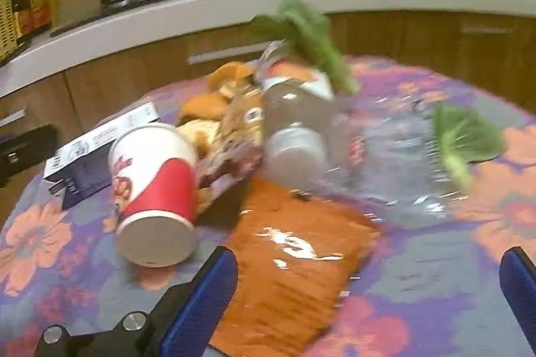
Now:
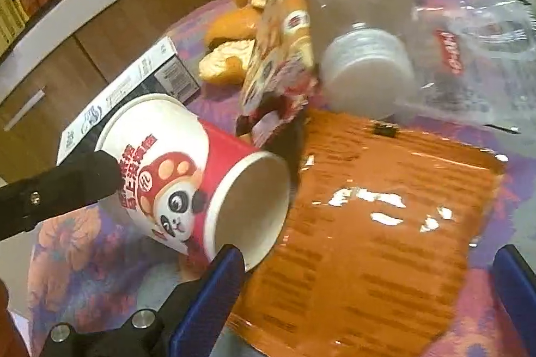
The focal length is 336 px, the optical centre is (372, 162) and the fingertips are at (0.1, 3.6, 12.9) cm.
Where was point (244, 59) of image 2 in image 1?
[209, 135]
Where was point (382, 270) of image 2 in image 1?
[287, 283]
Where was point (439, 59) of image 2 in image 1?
[346, 153]
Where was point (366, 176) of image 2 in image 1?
[284, 222]
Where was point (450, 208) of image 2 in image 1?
[338, 251]
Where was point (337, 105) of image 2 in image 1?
[271, 176]
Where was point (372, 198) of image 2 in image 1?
[285, 237]
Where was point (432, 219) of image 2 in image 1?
[325, 257]
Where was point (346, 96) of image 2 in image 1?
[278, 170]
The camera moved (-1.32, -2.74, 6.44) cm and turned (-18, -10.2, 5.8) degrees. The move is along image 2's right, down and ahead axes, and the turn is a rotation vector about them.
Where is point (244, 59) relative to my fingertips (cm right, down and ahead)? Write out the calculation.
Same point in image 1: (209, 135)
Lens distortion: too large to triangulate
Estimated depth: about 22.7 cm
Right of the camera: about -9.4 cm
Down from the camera: about -7.6 cm
From the fingertips = (right, down, depth) - fingertips = (-9.4, -7.6, 22.7) - (0.1, 3.6, 12.9) = (-9.5, -11.2, 9.8) cm
Between the fingers? no
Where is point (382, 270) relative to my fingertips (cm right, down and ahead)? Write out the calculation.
Same point in image 1: (287, 283)
Lens distortion: too large to triangulate
Estimated depth: about 11.1 cm
Right of the camera = (x - centre x) * depth / focal length = (382 - 372) * 11.1 / 336 = 0.3 cm
Down from the camera = (y - centre y) * depth / focal length = (270 - 162) * 11.1 / 336 = 3.6 cm
From the fingertips = (right, down, depth) - fingertips = (0.3, 3.6, 11.1) - (0.1, 3.6, 12.9) = (0.2, 0.0, -1.8) cm
Between the fingers? yes
